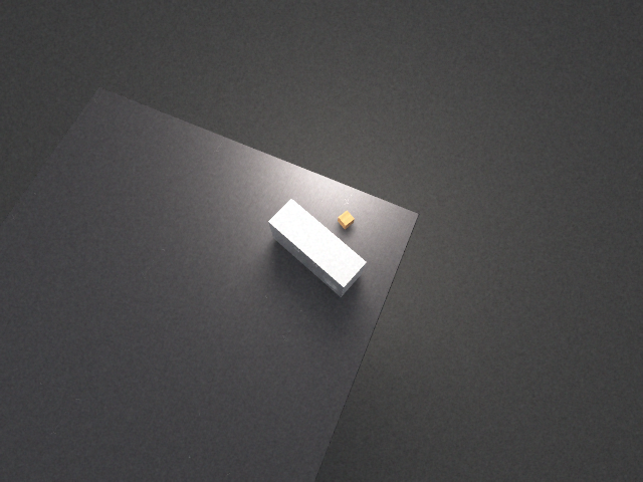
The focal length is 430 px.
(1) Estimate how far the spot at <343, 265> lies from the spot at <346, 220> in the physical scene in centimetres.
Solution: 15.9 centimeters.
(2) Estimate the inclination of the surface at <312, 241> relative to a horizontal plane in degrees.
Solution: 0°.
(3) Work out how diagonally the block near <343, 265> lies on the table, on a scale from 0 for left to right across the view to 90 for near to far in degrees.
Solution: 42°.
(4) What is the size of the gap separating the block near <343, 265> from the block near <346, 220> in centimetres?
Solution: 5.9 centimeters.
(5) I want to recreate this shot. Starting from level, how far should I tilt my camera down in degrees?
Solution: 72°.
